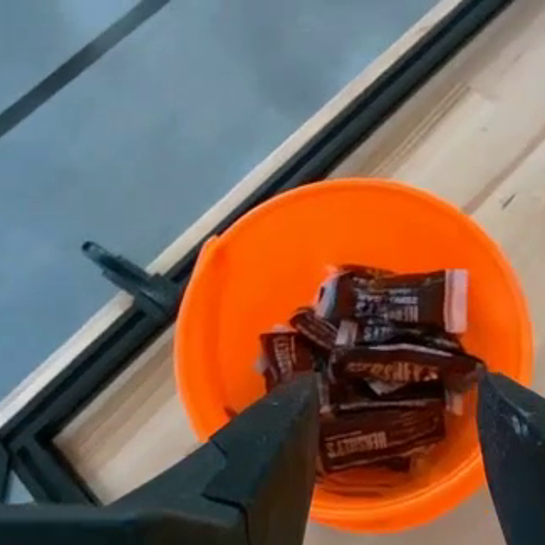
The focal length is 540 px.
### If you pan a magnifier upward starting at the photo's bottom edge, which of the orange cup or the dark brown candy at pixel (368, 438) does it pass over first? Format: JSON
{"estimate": "the dark brown candy"}

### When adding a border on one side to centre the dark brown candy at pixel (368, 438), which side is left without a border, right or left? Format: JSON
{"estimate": "left"}

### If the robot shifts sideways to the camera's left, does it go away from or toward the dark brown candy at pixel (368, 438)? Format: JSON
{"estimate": "away from"}

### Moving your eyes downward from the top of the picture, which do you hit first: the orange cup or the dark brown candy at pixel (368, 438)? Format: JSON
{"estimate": "the orange cup"}

